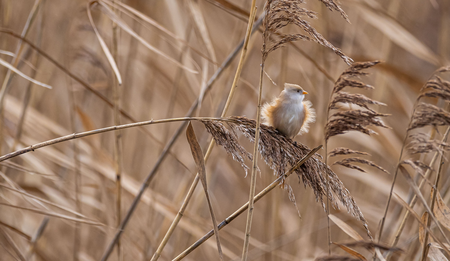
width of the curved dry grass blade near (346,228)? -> 0.9 centimetres
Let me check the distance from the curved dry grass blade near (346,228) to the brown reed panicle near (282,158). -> 11.9 centimetres
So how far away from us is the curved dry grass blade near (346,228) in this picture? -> 43.9 centimetres
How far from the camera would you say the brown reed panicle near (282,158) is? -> 50.7 centimetres
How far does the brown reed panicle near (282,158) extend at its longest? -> 25.4 centimetres
